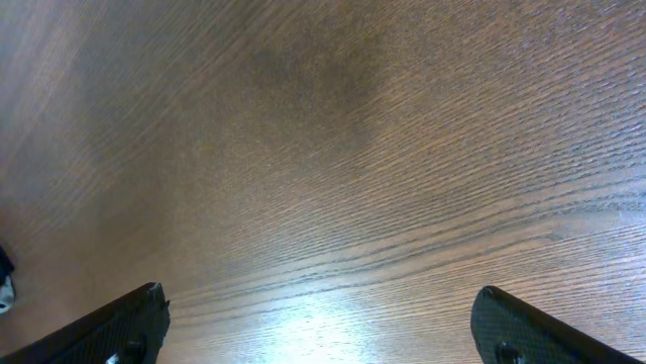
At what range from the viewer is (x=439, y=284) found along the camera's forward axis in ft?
0.645

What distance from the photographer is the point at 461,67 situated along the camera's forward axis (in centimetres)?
15.9

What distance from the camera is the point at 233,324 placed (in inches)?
11.78

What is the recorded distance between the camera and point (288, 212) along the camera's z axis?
234 mm

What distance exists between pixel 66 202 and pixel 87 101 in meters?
0.146

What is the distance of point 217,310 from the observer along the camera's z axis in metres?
0.304

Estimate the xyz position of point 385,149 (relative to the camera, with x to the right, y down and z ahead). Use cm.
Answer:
(3.7, -1.8, 18.9)

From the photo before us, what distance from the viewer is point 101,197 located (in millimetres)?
341

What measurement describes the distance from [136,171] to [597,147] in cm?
33.1

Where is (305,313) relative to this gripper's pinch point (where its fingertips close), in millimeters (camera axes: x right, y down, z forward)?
(-11, 68, 159)

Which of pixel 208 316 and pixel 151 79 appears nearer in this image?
pixel 151 79

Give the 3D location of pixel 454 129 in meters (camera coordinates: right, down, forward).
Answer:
(0.070, -0.026, 0.169)

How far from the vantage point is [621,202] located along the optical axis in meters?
0.146

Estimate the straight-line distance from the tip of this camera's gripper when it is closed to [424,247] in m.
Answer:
0.117

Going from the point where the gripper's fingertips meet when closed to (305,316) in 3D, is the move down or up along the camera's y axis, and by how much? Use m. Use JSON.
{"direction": "down", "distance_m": 0.071}

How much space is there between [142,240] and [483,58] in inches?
13.04

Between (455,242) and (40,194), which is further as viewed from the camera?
(40,194)

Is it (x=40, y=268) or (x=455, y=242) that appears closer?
(x=455, y=242)

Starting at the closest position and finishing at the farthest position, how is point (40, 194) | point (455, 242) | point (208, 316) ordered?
point (455, 242), point (208, 316), point (40, 194)

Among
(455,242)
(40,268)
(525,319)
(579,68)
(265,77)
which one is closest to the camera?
(525,319)

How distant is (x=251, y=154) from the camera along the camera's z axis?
23.4 cm

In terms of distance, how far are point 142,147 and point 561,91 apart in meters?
0.300

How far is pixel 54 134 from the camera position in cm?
34.9

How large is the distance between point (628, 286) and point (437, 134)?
11.3 centimetres

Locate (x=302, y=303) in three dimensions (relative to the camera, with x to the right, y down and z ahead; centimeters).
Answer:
(-1.4, 9.5, 25.2)

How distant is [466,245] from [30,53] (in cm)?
43.1

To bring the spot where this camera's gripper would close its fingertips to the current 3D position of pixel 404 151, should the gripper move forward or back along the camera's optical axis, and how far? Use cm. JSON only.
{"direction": "forward", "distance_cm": 8.9}
